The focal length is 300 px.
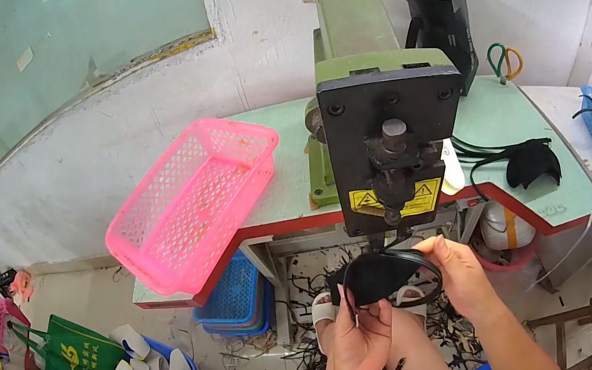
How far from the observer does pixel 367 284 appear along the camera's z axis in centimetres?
29.4

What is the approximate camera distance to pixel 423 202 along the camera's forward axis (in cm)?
20.8

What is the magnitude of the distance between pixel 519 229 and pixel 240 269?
46.41 inches

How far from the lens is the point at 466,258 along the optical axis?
0.289m

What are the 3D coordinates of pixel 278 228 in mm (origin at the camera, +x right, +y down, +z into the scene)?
(-37, 87, 592)

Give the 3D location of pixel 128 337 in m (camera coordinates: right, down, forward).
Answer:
(-0.861, 0.694, 1.121)

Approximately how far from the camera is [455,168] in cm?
23.3

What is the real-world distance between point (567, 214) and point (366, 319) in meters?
0.444

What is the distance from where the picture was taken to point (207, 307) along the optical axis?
3.994 feet

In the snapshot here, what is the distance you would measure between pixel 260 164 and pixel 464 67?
500mm

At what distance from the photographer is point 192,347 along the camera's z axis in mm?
1211

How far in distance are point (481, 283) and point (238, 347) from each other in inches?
46.69

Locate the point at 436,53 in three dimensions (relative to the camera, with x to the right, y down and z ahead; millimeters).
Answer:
(74, -76, 140)

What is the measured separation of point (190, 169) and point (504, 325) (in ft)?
2.273

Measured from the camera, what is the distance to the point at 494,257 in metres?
1.000

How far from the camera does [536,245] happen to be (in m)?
0.955

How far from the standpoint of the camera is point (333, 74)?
5.67 inches

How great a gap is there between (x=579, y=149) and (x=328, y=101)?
71.3 centimetres
